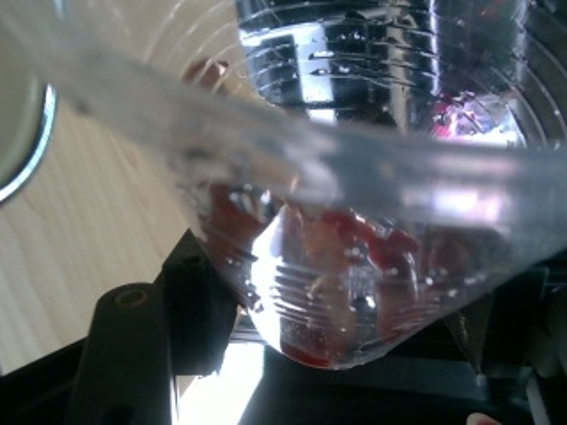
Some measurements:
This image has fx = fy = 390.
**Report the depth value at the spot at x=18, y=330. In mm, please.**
229

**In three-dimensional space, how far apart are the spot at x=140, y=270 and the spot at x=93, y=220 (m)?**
0.064

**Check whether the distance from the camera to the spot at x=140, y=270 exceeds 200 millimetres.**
yes

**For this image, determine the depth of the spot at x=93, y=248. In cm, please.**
27.9

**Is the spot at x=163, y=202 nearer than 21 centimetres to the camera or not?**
no

